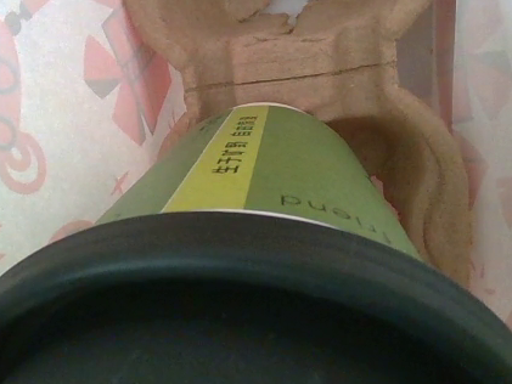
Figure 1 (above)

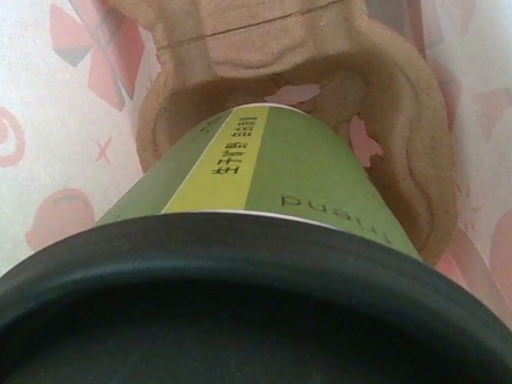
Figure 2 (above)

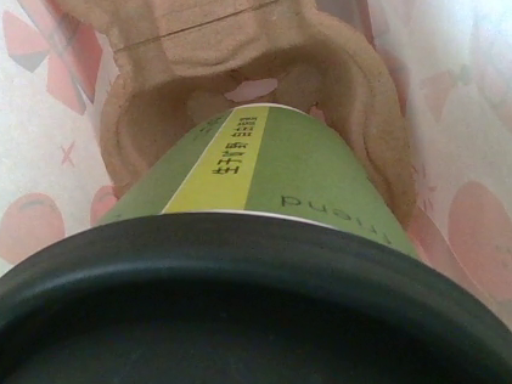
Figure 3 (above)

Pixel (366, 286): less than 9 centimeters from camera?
Yes.
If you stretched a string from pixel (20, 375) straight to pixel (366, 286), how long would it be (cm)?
4.5
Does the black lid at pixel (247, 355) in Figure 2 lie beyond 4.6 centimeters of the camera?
Yes.
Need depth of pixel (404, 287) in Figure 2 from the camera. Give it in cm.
6.8
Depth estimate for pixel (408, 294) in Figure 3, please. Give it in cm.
6.0
